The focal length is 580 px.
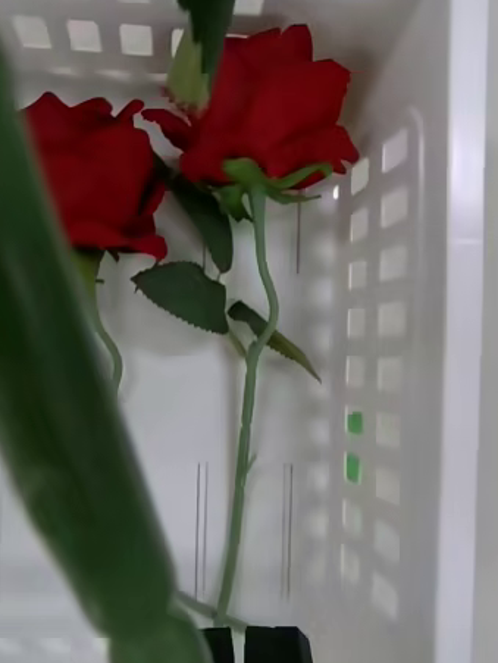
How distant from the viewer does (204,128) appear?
9.64 inches

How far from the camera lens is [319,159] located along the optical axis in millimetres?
266

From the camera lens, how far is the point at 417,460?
0.23m

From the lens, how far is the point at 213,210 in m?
0.29

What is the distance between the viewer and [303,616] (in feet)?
1.02

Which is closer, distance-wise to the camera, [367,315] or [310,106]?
[310,106]

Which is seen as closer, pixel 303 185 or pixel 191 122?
pixel 191 122

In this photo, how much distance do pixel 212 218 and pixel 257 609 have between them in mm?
210

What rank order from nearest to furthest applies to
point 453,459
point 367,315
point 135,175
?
1. point 453,459
2. point 135,175
3. point 367,315

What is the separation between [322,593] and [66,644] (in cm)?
13.9

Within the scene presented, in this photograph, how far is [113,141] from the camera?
0.784 feet

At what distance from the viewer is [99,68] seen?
300 mm

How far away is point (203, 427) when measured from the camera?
30.7 centimetres

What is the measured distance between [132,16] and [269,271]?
5.40 inches

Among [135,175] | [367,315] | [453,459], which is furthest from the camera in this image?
[367,315]

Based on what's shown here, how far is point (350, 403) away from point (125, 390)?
11.8cm

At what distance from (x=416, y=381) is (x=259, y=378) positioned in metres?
0.10

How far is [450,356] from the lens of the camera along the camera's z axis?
0.22m

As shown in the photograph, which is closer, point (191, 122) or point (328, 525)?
point (191, 122)

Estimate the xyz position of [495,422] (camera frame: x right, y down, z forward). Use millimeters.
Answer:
(144, 54, 340)

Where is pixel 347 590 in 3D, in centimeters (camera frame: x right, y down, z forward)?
(5.1, 13.4, 29.3)

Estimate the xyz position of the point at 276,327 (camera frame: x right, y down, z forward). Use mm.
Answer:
(15, -2, 315)

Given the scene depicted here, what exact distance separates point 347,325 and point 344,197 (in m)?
0.07
